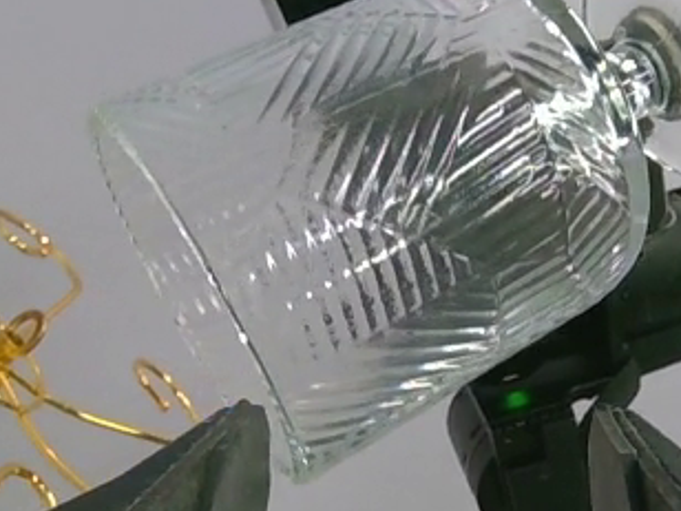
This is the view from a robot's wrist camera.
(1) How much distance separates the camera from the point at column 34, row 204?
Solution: Approximately 0.667 metres.
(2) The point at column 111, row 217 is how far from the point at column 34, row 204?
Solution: Approximately 0.054 metres.
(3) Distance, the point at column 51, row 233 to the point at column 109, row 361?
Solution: Approximately 0.107 metres.
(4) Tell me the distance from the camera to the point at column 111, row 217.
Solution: Approximately 0.671 metres.
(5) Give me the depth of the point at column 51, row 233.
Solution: Approximately 0.673 metres.
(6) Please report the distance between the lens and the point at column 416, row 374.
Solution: Approximately 0.131 metres.
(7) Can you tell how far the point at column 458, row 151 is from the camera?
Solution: Approximately 0.124 metres.
